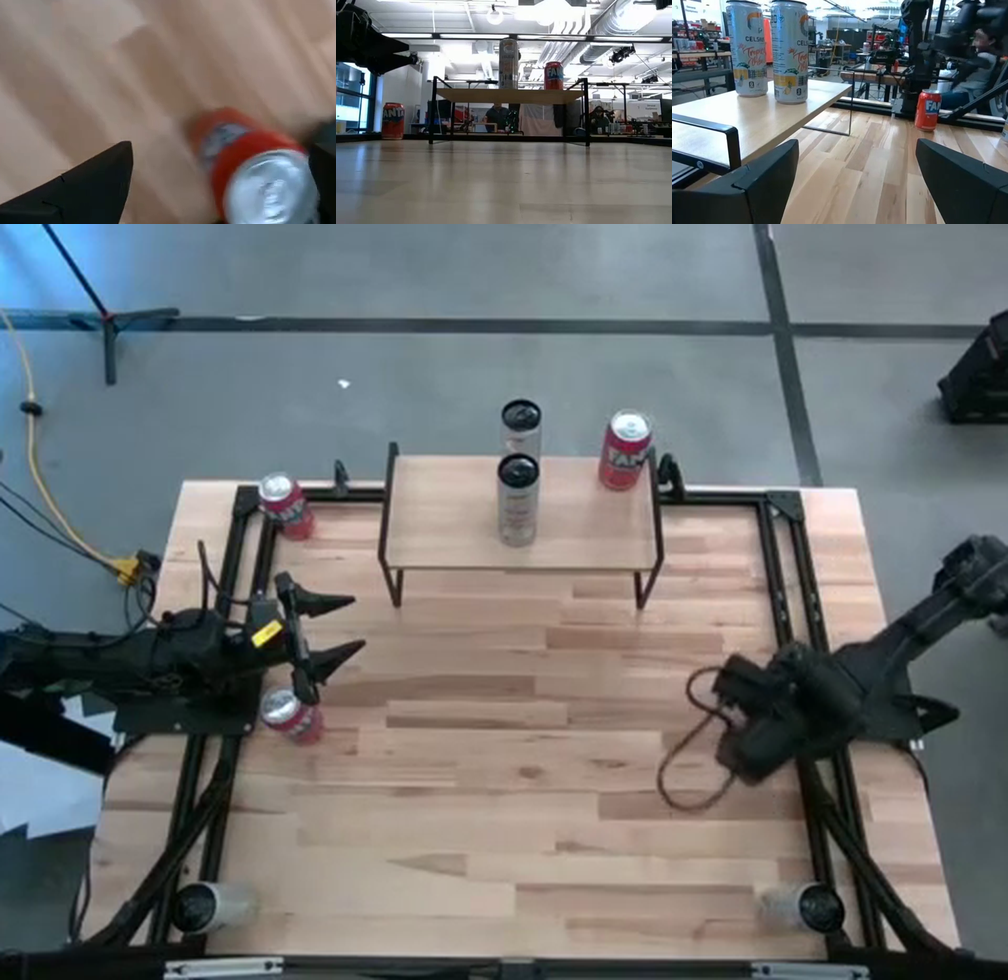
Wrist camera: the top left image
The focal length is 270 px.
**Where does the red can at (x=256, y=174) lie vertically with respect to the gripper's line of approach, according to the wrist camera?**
down: 28 millimetres

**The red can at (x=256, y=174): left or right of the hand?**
right

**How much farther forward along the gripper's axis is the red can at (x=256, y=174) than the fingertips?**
26 millimetres

